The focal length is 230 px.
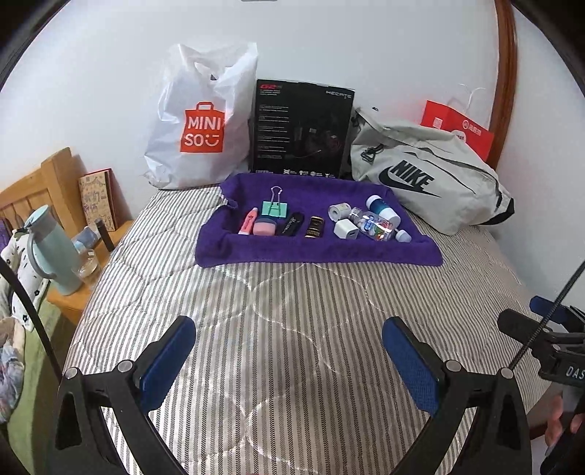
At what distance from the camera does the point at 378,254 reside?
0.322 metres

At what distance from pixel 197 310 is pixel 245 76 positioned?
0.425 m

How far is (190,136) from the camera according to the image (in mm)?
359

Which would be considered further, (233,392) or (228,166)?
(228,166)

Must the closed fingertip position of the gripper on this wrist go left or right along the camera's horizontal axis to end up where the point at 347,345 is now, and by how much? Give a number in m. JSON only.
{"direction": "right", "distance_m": 0.065}

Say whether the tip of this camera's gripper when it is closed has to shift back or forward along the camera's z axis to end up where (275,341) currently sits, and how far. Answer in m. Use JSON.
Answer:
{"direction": "forward", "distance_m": 0.099}

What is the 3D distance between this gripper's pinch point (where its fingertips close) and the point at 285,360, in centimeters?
11.2

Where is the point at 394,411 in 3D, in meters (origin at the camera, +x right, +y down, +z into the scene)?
(0.109, 0.163, 0.170)

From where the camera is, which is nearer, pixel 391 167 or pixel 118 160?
pixel 391 167

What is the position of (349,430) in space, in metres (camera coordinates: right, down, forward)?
(0.057, 0.169, 0.159)

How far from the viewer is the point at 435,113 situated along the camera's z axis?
1.345 ft

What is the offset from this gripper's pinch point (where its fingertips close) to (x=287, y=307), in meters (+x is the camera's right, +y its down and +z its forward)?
(-0.002, 0.030, 0.132)

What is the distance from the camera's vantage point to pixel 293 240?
297mm

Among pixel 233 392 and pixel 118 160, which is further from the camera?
pixel 118 160

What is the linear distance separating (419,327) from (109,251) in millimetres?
776

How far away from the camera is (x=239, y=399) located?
0.178 meters

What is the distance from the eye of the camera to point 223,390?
7.21 inches

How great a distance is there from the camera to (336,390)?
0.627 feet

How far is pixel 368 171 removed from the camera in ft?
1.559

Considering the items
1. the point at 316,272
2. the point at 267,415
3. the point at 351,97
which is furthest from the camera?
the point at 351,97

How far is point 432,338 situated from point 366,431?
0.149 m

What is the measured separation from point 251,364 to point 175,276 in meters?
0.160

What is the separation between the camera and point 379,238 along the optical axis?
1.146ft

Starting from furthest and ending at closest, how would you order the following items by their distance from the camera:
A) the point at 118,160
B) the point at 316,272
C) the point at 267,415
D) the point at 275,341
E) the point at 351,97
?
the point at 118,160 > the point at 351,97 > the point at 316,272 > the point at 275,341 > the point at 267,415

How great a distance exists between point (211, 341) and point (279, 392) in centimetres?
9.1

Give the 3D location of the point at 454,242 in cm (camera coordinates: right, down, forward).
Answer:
(36.9, -2.5, 40.1)

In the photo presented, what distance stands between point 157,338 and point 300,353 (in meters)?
0.163
